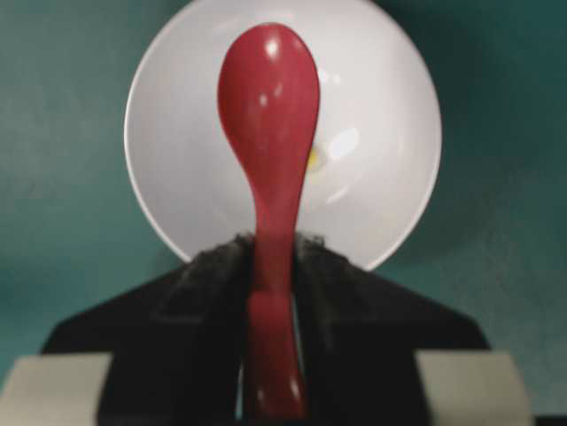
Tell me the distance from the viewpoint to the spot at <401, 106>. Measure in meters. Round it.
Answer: That's 0.29 m.
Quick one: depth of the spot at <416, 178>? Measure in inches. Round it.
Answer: Depth: 11 in.
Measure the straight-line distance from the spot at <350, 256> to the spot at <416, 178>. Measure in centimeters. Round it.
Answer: Close to 5 cm.
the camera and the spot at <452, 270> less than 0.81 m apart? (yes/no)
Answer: yes
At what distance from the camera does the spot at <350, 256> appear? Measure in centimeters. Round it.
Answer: Estimated at 30 cm.
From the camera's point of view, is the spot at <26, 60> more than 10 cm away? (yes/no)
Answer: yes
